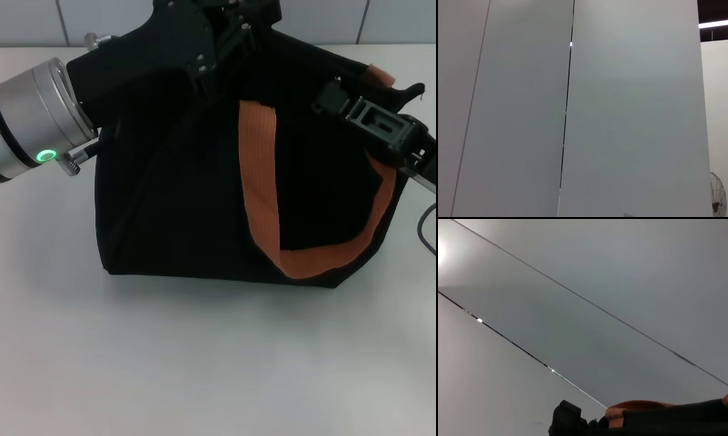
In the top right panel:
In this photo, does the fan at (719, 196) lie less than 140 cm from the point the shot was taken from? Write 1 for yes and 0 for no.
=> 0
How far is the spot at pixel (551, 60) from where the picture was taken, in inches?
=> 30.8
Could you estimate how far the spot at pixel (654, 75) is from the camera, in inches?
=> 32.3
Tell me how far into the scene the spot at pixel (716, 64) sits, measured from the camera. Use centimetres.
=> 256.5
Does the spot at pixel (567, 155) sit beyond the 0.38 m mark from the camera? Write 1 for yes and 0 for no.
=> 1
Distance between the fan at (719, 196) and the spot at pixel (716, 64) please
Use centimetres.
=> 117.4
